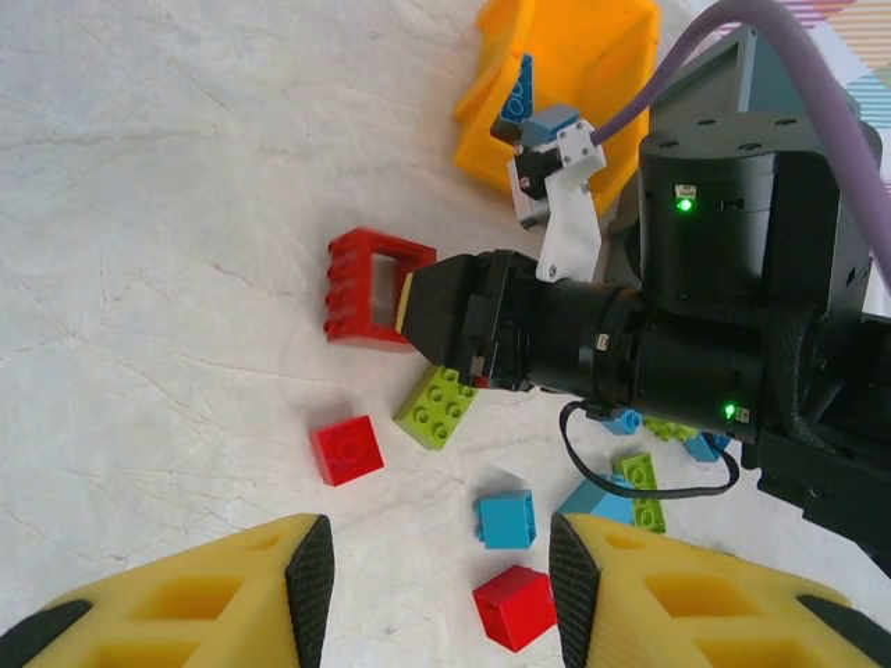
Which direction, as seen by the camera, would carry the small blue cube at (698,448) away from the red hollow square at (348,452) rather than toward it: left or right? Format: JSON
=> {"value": "right"}
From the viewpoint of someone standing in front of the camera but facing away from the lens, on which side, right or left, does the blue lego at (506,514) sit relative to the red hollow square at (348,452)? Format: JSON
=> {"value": "right"}
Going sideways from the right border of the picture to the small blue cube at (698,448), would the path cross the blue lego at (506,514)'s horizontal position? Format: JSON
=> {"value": "no"}
